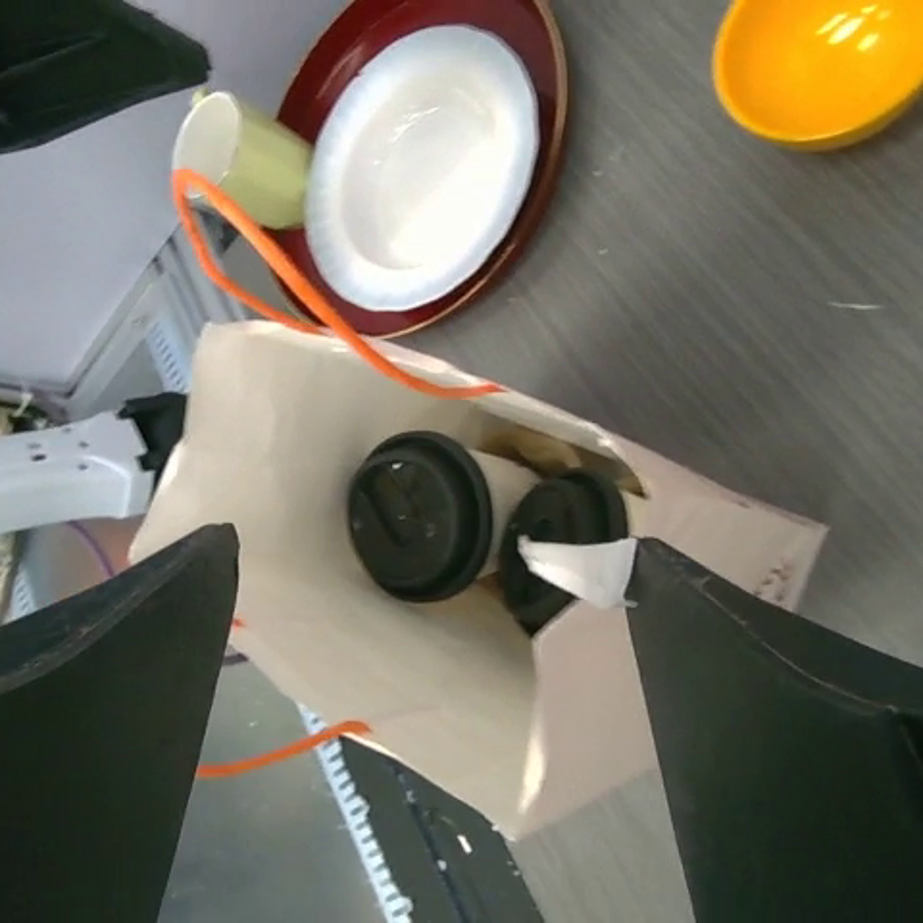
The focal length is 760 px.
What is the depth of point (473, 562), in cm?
36.9
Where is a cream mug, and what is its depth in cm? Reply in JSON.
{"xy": [237, 158], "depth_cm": 55.8}
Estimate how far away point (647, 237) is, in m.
0.485
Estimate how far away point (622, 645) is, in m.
0.237
